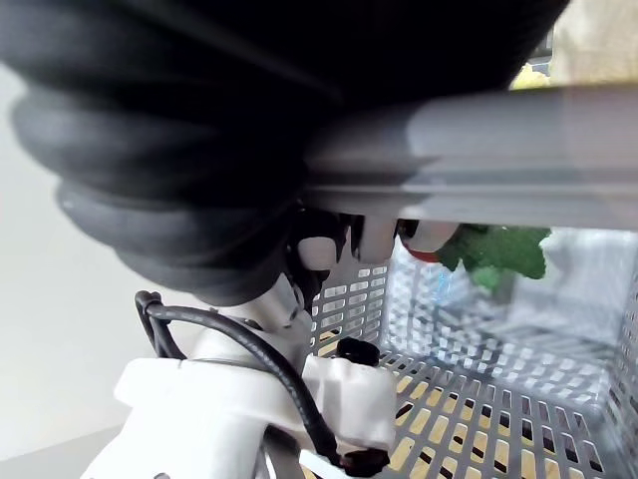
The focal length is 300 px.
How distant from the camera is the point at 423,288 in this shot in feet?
1.17

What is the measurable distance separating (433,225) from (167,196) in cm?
7.4

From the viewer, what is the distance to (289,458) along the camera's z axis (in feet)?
0.35

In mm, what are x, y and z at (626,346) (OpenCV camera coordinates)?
(254, 77, 237)

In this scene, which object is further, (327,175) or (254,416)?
(254,416)

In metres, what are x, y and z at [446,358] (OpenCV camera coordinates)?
(0.153, 0.122, 0.341)

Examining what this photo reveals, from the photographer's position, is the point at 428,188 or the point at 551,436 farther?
the point at 551,436

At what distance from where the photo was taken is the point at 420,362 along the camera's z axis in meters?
0.34

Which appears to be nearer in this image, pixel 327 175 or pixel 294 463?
pixel 327 175

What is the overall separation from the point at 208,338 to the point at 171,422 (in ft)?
0.10

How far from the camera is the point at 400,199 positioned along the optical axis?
0.07 metres

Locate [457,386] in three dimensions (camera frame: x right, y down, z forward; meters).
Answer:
(0.144, 0.134, 0.297)

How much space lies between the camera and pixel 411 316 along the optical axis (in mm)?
364

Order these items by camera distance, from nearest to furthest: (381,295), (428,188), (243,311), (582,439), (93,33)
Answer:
(93,33)
(428,188)
(243,311)
(582,439)
(381,295)

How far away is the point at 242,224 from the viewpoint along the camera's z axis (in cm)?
6.1

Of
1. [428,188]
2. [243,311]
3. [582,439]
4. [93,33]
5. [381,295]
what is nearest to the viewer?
[93,33]

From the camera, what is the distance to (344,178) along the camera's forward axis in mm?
68

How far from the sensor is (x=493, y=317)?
320 mm

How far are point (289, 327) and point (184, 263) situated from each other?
0.06 m

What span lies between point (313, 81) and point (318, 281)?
8.1 cm

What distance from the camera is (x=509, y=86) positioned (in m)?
0.07
